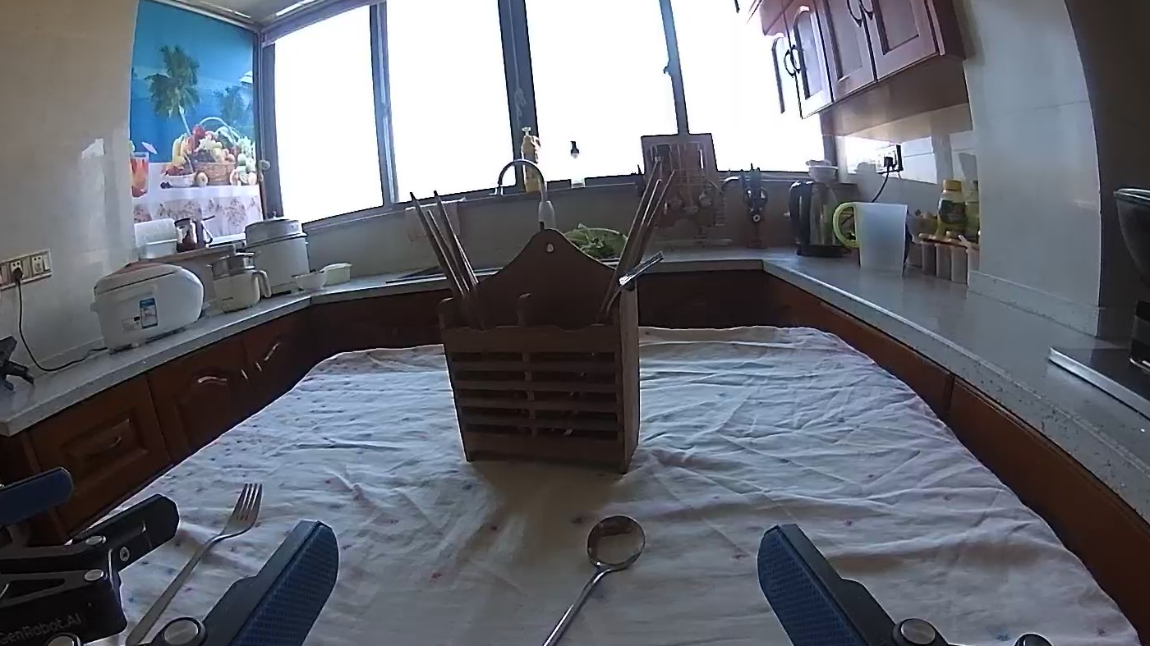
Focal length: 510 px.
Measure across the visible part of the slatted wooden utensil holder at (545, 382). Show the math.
True size ≈ 19.0 cm
Edge pixels: (539, 232), (539, 460)
Size in the image = 460 - 232 = 228 px
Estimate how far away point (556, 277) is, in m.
0.42
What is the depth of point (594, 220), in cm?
184.2
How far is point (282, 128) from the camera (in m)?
2.12
